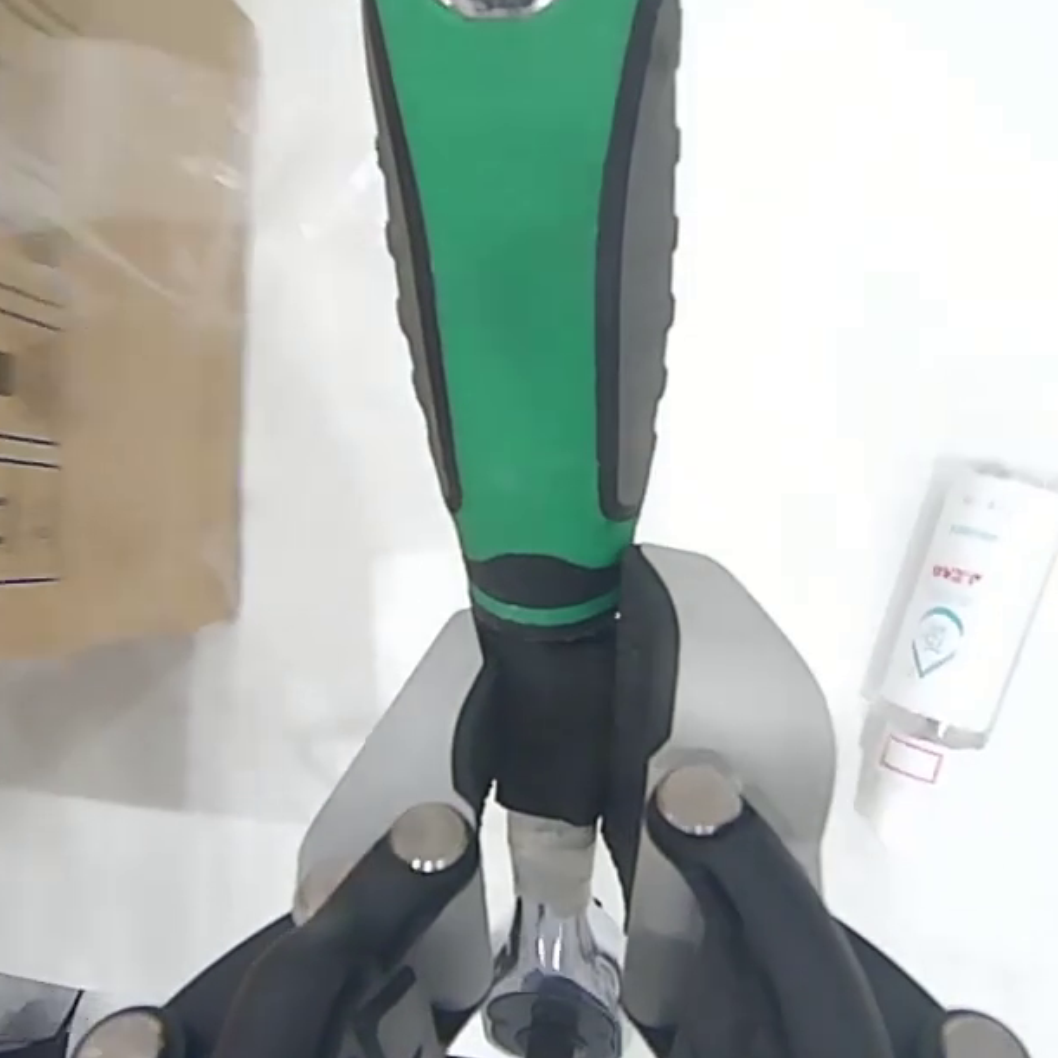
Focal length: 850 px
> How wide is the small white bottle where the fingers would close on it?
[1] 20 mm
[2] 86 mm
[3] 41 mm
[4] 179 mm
3
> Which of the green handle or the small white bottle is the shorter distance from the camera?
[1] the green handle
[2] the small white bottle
1
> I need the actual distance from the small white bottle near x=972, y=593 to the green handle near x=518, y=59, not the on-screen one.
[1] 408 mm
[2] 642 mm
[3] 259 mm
3
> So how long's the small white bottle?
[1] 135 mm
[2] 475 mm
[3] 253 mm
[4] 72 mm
1
